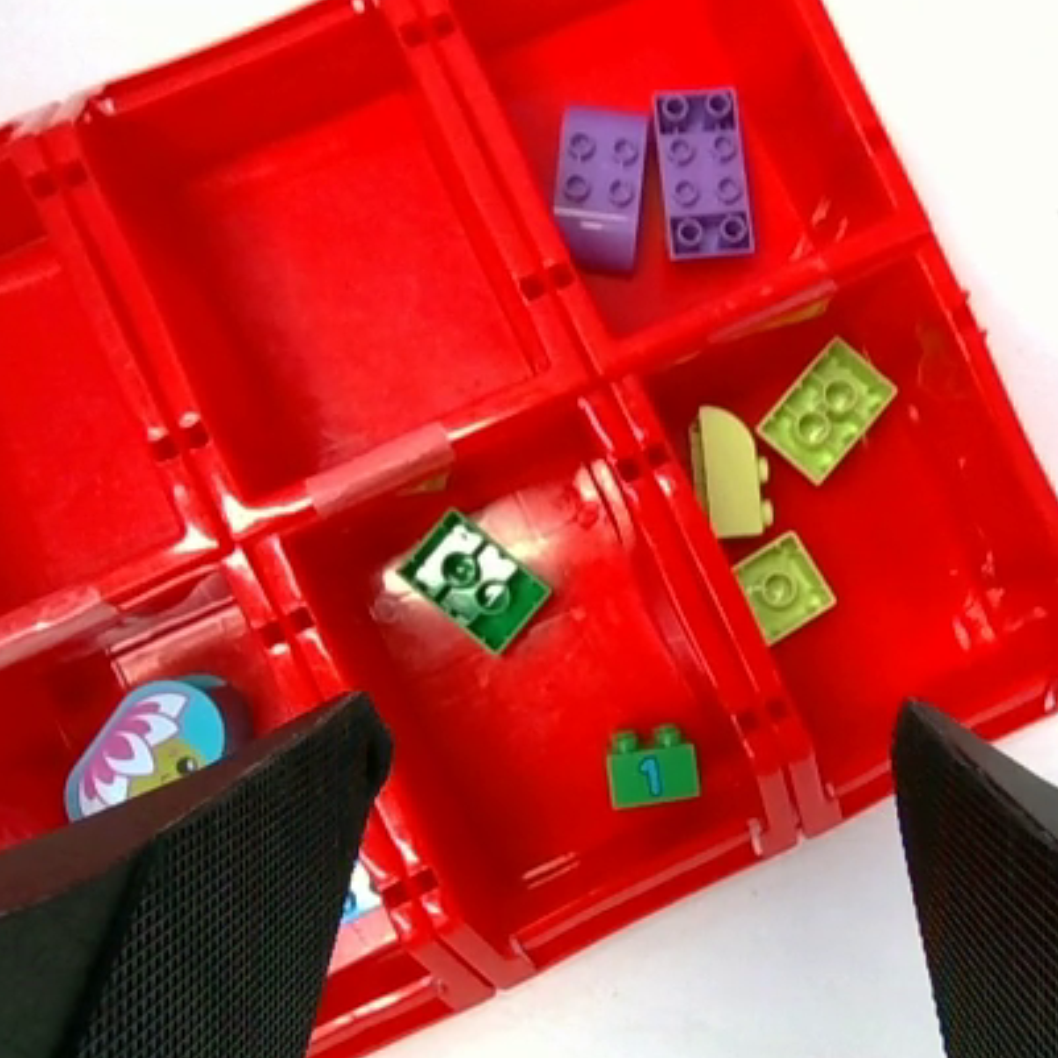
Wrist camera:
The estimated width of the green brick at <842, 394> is 33 millimetres.
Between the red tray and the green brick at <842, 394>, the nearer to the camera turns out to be the red tray.
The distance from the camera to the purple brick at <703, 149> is 382 millimetres.
